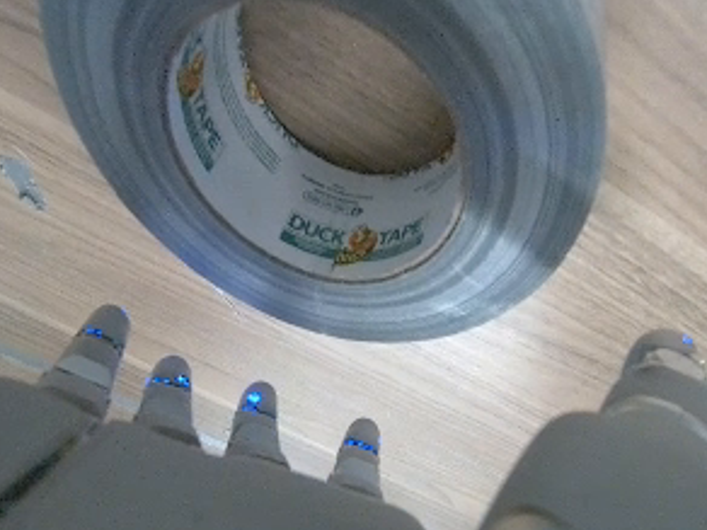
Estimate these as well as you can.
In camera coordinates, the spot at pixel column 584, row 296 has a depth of 20.9 centimetres.
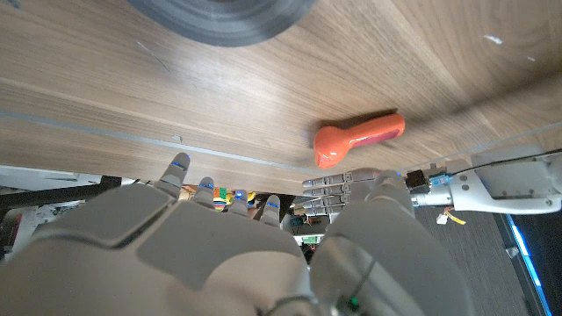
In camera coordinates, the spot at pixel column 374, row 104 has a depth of 31.3 centimetres.
